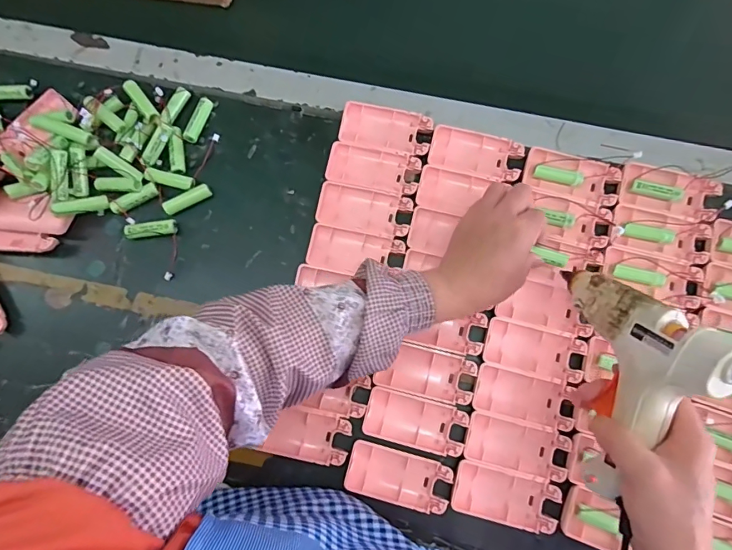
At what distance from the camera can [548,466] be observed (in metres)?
0.416

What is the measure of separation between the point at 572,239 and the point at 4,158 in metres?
0.588

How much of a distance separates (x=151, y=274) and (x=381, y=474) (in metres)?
0.300

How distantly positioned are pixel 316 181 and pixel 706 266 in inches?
15.63

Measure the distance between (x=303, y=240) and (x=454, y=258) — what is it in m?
0.162

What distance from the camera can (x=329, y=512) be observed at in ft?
1.166

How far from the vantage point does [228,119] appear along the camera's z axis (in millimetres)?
491

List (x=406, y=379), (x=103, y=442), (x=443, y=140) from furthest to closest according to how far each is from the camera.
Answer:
1. (x=443, y=140)
2. (x=406, y=379)
3. (x=103, y=442)

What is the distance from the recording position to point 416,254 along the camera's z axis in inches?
17.52

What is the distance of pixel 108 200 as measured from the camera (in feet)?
1.517

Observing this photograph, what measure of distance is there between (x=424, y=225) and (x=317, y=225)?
10.8 centimetres

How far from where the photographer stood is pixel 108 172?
1.560 ft

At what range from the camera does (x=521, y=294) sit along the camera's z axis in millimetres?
446

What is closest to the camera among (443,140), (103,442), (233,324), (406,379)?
(103,442)

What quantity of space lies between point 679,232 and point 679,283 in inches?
2.01

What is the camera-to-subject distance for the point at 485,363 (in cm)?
42.6

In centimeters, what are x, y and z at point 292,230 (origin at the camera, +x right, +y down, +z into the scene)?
(-7.6, -4.7, 46.6)

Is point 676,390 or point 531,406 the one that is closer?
point 676,390

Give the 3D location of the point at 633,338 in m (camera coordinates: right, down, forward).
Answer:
(0.195, 0.046, 0.326)

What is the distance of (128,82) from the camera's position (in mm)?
475

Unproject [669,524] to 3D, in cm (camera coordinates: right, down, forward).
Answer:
(19.0, 15.6, 28.0)

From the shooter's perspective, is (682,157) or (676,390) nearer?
(676,390)
